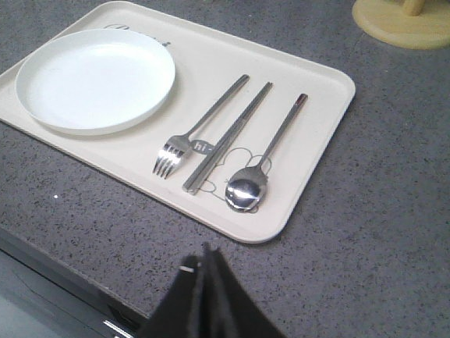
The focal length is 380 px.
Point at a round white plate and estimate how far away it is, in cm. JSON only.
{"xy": [92, 82], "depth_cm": 47.2}
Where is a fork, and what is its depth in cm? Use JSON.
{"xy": [177, 147], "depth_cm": 39.4}
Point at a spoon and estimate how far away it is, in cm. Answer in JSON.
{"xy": [246, 187], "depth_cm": 36.7}
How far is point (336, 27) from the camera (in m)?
0.545
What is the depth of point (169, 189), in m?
0.380
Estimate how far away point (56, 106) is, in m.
0.447
